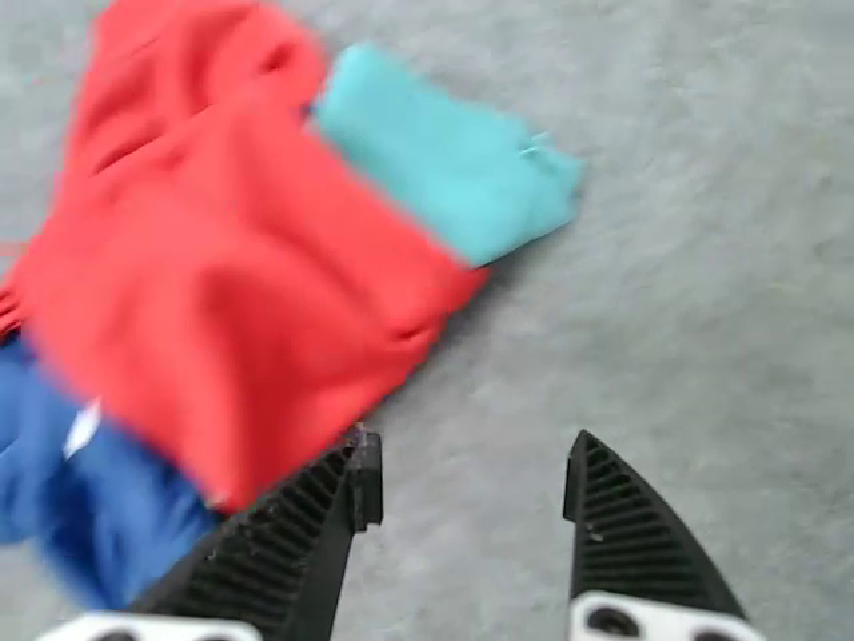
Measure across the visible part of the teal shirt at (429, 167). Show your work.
True size ≈ 5.3 cm
Edges: (397, 206), (481, 106)
Apparent size = √((481 - 397)² + (206 - 106)²) = 131 px
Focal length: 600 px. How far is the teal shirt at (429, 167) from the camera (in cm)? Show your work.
Depth = focal length × true size / apparent size = 600 × 5.3 / 131 = 24.3 cm
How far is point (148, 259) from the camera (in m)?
0.217
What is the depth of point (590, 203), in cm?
25.7
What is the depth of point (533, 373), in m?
0.263
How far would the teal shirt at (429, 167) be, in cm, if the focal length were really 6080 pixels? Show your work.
Depth = focal length × true size / apparent size = 6080 × 5.3 / 131 = 246.0 cm
